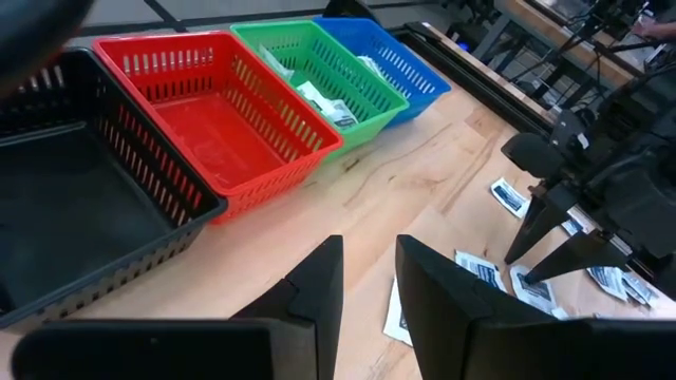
Operator: If you covered the left half of this photo with your hand, would most of the black bin @ (63, 201) still be visible? Return JSON.
Robot: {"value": "no"}
Operator: Say someone nudges the black bin @ (63, 201) straight toward the middle of the picture. Would it slide right or left? Return JSON.
Robot: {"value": "right"}
